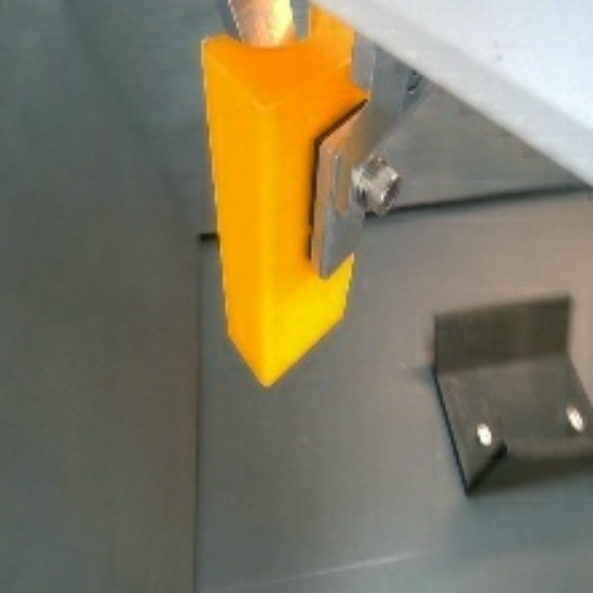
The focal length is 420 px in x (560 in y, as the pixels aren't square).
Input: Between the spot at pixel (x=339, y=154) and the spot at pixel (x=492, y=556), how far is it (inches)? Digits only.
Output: 11.4
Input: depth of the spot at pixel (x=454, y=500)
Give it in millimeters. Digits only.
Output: 322
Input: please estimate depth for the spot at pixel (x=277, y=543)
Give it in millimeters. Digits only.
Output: 307
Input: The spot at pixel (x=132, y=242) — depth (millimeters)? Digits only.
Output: 356
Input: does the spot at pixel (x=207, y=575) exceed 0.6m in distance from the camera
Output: no
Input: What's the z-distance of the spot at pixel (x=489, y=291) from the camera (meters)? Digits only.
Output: 0.411
